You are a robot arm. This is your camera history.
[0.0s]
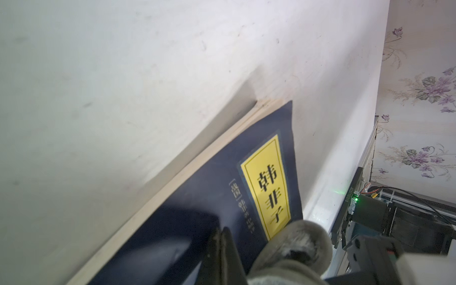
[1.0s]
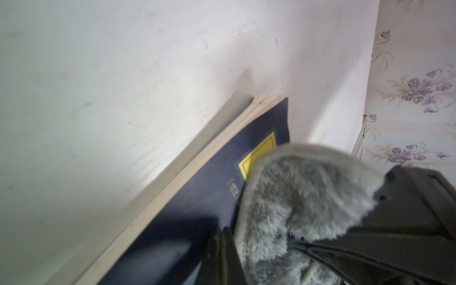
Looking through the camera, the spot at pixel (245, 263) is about 0.116 metres away.
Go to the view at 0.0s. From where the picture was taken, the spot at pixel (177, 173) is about 0.079 metres away.
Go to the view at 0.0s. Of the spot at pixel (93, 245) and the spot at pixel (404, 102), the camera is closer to the spot at pixel (93, 245).
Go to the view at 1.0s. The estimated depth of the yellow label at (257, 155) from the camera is 0.115 metres.
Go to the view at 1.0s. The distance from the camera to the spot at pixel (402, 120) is 0.547 metres.
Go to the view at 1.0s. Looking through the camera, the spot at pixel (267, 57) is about 0.110 metres away.
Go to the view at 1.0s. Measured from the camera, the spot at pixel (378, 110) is 0.571 metres away.
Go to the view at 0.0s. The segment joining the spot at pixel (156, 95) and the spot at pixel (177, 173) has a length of 0.034 metres.
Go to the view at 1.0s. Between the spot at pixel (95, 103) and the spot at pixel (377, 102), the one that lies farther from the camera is the spot at pixel (377, 102).
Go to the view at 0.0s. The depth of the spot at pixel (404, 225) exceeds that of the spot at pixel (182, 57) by 0.284 metres.
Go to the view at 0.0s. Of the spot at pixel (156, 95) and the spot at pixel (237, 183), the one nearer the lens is the spot at pixel (156, 95).
